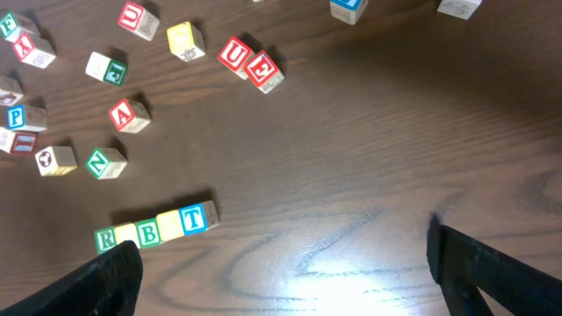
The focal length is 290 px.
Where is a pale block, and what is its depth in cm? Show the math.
Pixel: (55, 159)
Endpoints: (51, 146), (60, 174)
Apparent size = √((60 − 51)² + (174 − 146)²) = 29 px
Actual size ≈ 3.9 cm
Distance from the camera = focal length × actual size / apparent size = 290 × 3.9 / 29 = 39.0 cm
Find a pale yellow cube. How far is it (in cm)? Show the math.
Pixel: (170, 228)
Endpoints: (166, 212), (172, 238)
Apparent size = √((172 − 166)² + (238 − 212)²) = 27 px
Actual size ≈ 2.9 cm
Distance from the camera = focal length × actual size / apparent size = 290 × 2.9 / 27 = 31.1 cm
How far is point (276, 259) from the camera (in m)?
0.322
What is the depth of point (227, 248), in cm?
33.5
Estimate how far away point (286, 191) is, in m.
0.321
